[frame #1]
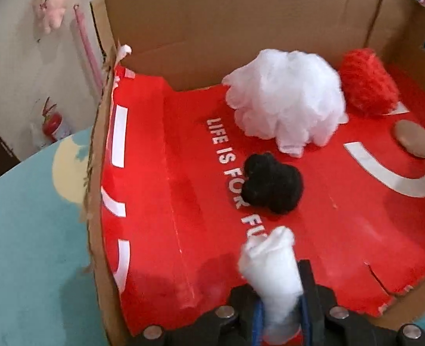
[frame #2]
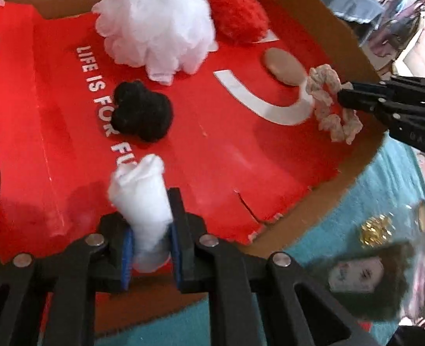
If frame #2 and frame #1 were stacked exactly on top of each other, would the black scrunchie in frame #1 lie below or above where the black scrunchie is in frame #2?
below
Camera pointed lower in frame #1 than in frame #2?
no
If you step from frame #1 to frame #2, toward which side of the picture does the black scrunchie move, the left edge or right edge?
left edge
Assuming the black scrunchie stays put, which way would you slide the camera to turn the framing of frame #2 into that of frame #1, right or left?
left
